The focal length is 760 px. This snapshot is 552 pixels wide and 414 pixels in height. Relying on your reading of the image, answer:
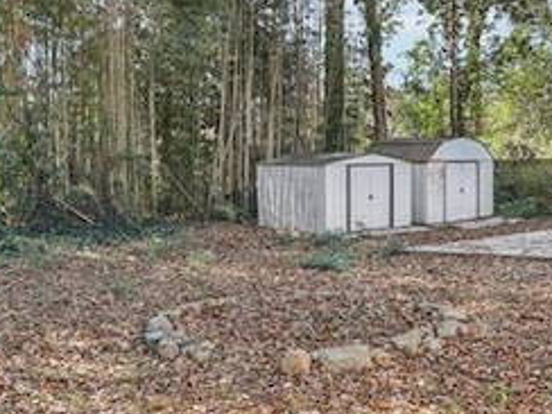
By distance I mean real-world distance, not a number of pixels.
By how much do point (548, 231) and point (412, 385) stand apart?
21.9ft

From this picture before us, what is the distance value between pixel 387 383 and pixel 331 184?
229 inches

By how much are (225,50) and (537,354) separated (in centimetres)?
689

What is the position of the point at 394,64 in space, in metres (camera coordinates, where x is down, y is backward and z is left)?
(-2.67, -13.97, -2.20)

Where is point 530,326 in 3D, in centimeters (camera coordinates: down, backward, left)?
(62, -418, -135)

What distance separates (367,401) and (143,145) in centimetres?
664

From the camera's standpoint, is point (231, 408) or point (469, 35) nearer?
point (231, 408)

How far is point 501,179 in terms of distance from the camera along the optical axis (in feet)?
41.1

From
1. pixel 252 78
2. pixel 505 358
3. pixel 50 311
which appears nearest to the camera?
pixel 505 358

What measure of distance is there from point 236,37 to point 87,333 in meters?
6.62

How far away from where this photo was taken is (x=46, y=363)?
3.45 m

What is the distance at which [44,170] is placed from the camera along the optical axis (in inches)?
323

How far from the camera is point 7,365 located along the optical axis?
337 centimetres

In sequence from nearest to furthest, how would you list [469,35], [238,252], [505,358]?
[505,358]
[238,252]
[469,35]

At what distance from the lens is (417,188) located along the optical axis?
1004 cm

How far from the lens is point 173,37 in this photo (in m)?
9.06

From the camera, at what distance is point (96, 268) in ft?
19.9

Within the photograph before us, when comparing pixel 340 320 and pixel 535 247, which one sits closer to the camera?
pixel 340 320

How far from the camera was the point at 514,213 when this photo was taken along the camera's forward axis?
37.5 ft

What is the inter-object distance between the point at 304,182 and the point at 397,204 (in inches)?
56.5

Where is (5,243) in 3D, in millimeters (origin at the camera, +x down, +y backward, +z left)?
(306, -6798, 2406)

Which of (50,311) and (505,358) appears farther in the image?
(50,311)

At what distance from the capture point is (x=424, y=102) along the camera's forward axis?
14995 millimetres
